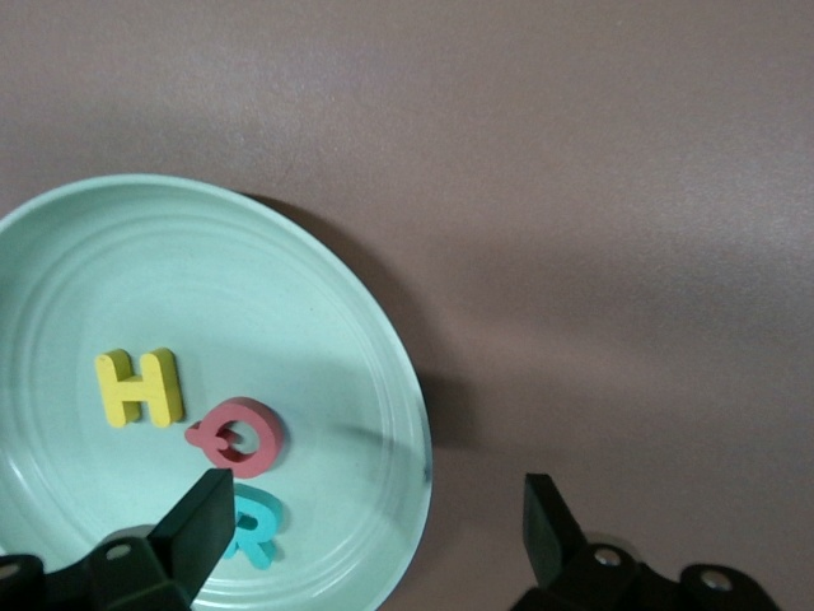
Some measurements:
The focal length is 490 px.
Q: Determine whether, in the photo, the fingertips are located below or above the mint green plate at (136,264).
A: below
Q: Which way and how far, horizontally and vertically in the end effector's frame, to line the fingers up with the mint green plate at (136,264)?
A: left: 99 millimeters, then up: 78 millimeters
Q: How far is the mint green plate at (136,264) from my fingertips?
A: 131 millimeters
